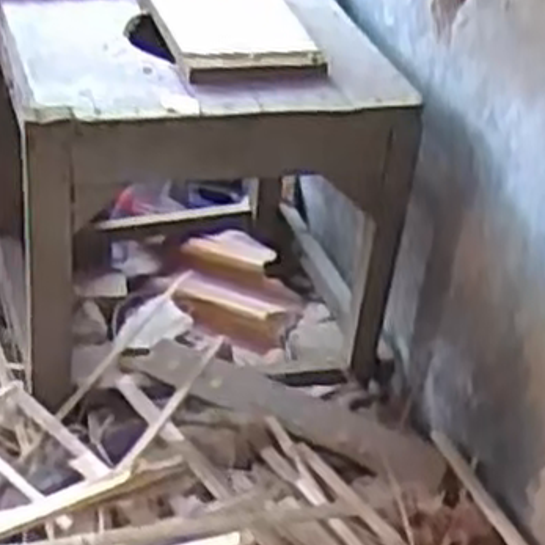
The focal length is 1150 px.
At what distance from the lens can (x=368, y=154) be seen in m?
1.190

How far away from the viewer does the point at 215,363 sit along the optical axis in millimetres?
1426

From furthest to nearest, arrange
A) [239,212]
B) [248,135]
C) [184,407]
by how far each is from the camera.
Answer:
1. [239,212]
2. [184,407]
3. [248,135]

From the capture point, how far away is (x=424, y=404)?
4.785ft

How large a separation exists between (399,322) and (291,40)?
378mm

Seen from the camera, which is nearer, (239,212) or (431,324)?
(431,324)

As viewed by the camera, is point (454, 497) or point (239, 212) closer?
point (454, 497)

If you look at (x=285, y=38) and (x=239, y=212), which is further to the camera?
(x=239, y=212)

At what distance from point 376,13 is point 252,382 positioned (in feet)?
1.603

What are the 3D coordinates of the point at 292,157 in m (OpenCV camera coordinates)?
(0.021, -0.121, 1.225)

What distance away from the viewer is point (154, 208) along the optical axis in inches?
68.91

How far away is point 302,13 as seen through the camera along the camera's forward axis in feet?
4.881

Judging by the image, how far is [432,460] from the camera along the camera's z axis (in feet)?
4.272

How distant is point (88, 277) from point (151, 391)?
38.5cm

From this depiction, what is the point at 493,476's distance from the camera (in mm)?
1298

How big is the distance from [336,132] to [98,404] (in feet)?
1.490

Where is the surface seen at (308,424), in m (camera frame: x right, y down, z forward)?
(0.043, 0.182, 1.363)

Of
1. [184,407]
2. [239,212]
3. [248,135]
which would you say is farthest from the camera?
[239,212]

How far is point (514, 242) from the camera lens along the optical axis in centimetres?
119.4

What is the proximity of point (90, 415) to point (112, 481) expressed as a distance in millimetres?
203

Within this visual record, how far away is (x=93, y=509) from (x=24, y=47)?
1.878 ft

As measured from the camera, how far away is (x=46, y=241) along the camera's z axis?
1404mm

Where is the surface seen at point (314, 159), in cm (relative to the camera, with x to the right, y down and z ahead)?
(4.4, -11.9, 121.5)
